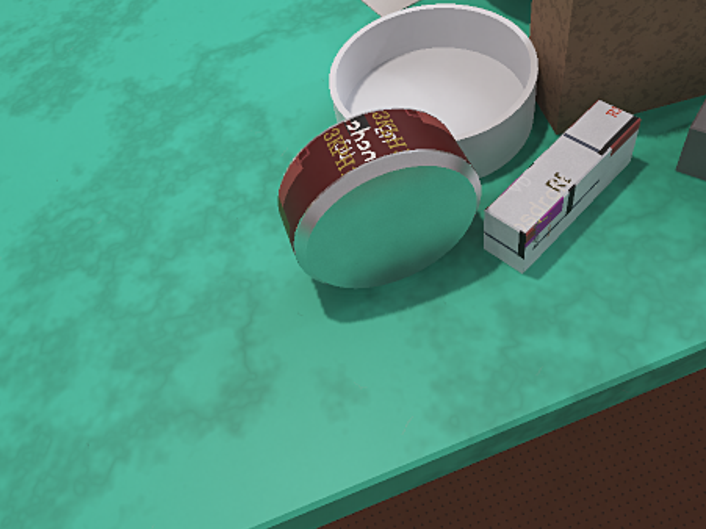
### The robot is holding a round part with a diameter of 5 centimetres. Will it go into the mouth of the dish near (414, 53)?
yes

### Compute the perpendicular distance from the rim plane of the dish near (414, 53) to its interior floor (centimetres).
3

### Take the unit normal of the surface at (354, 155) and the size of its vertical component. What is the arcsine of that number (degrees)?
80

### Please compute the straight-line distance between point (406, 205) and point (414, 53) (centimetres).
16

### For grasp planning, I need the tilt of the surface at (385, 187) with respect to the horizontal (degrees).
90

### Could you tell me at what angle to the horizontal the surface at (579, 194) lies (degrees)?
89

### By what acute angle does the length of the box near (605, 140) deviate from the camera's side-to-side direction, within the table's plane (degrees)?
45

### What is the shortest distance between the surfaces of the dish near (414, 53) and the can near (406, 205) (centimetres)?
1

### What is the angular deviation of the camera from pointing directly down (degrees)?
34

